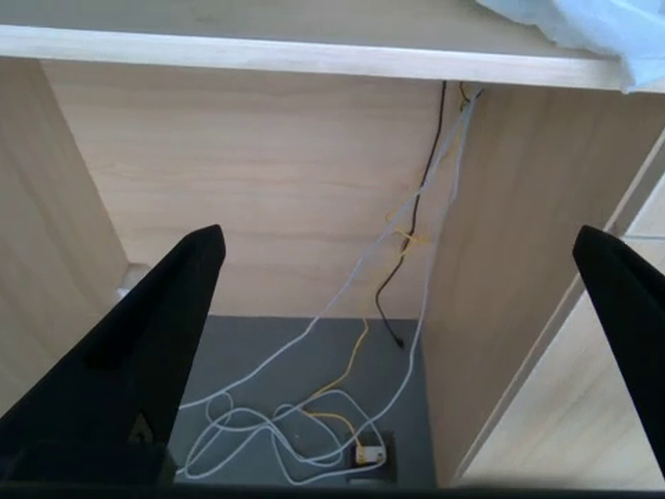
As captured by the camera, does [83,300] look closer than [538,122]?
No

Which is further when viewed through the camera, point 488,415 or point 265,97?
point 265,97

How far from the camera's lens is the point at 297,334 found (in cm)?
124.7

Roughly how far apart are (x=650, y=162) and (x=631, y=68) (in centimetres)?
12.0

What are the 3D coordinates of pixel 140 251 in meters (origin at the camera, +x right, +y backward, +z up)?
(-0.438, -1.124, -0.006)

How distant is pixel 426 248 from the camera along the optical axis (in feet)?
3.529

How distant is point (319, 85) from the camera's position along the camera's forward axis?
2.693 feet

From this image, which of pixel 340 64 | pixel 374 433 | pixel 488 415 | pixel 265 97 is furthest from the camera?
pixel 374 433

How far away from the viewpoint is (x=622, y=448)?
0.707 metres

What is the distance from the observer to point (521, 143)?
599mm

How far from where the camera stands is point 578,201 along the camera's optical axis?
17.82 inches

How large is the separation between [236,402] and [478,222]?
726mm

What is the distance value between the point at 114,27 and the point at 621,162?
1.273 feet

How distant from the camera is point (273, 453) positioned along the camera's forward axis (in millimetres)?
1060

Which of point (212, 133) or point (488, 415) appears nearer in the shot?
point (488, 415)

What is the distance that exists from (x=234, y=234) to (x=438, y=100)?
0.536 metres

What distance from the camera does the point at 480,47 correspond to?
271mm

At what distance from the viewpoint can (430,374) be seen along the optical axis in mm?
1107

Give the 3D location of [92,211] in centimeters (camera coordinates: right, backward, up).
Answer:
(-47.4, -97.7, 7.5)

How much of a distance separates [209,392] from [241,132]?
0.634m

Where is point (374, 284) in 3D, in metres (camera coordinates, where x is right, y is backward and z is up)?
(0.112, -1.174, -0.091)

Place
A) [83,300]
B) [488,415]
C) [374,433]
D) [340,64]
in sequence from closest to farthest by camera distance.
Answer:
[340,64]
[488,415]
[83,300]
[374,433]

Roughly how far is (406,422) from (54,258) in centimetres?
80.5
